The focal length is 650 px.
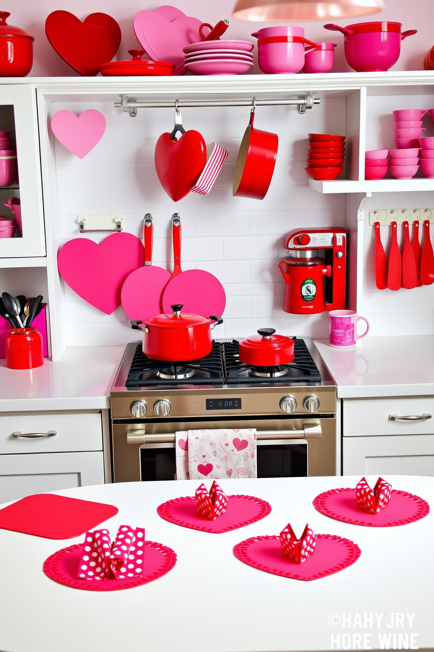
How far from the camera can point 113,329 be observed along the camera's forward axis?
9.52 ft

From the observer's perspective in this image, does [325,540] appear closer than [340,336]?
Yes

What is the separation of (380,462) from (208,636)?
144 centimetres

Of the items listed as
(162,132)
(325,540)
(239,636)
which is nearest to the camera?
(239,636)

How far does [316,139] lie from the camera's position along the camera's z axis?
261 centimetres

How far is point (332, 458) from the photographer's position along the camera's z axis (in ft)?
7.53

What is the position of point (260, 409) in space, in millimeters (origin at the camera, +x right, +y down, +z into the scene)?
(153, 293, 2281)

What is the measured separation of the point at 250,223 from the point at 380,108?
73 cm

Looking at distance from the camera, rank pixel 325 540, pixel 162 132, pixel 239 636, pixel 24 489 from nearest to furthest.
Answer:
pixel 239 636
pixel 325 540
pixel 24 489
pixel 162 132

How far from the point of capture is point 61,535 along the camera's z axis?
1.36 m

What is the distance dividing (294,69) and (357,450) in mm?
1434

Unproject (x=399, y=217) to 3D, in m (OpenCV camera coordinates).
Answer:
(0.80, -0.47, 2.83)

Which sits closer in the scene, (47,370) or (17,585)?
(17,585)

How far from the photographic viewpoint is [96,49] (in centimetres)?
258

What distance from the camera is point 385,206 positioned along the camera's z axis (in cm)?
283

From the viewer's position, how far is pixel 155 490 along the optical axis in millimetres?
1542

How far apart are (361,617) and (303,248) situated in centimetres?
187

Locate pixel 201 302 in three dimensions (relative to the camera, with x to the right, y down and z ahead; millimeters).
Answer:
(-70, -101, 2859)

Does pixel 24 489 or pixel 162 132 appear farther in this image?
pixel 162 132

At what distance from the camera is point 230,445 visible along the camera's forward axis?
2230 mm

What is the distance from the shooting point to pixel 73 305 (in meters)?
2.87

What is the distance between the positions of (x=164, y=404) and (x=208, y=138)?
119 centimetres

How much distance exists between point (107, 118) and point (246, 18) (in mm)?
1604
